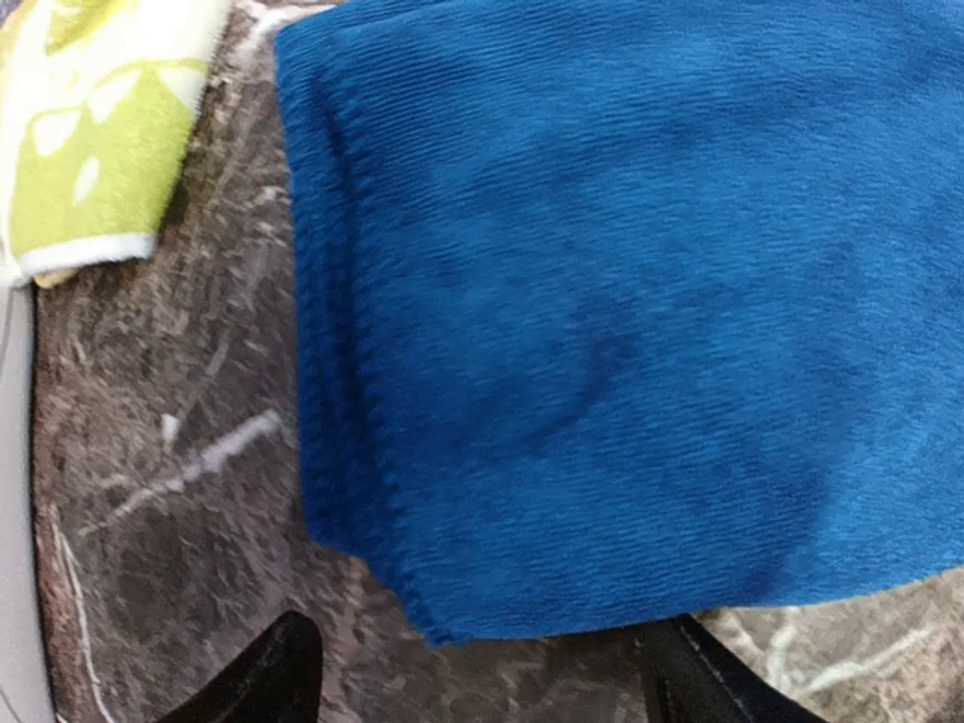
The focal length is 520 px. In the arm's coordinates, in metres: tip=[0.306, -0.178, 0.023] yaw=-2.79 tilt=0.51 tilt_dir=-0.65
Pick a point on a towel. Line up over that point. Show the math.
Towel: at (101, 76)
Going straight down, the gripper lands at: (481, 637)
Offset right in the picture: about -0.112 m
Offset up in the picture: about 0.142 m
Picture right, in the arm's axes = (cos(yaw), sin(yaw)) = (cos(-2.79), sin(-2.79)) = (-0.939, -0.344)
Picture up, in the arm's axes = (-sin(yaw), cos(yaw)) = (0.344, -0.939)
Move = offset right * picture right + offset up * picture up = -0.112 * (-0.939, -0.344) + 0.142 * (0.344, -0.939) = (0.154, -0.095) m
Target = tip + move = (0.306, -0.178) + (0.154, -0.095) = (0.460, -0.273) m
Length of the move = sqrt(0.154^2 + (-0.095)^2) = 0.181 m
Lined up before moving (within 0.02 m)? 0.181 >= 0.02, so no
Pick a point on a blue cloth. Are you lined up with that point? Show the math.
Blue cloth: at (630, 252)
Going straight down, the gripper lands at: (481, 637)
Offset right in the picture: about 0.028 m
Offset up in the picture: about 0.073 m
Picture right, in the arm's axes = (cos(yaw), sin(yaw)) = (cos(-2.79), sin(-2.79)) = (-0.939, -0.344)
Picture up, in the arm's axes = (-sin(yaw), cos(yaw)) = (0.344, -0.939)
Move = offset right * picture right + offset up * picture up = 0.028 * (-0.939, -0.344) + 0.073 * (0.344, -0.939) = (-0.001, -0.078) m
Target = tip + move = (0.306, -0.178) + (-0.001, -0.078) = (0.305, -0.256) m
Length of the move = sqrt((-0.001)^2 + (-0.078)^2) = 0.078 m
Lined up (within 0.02 m)? 0.078 >= 0.02, so no
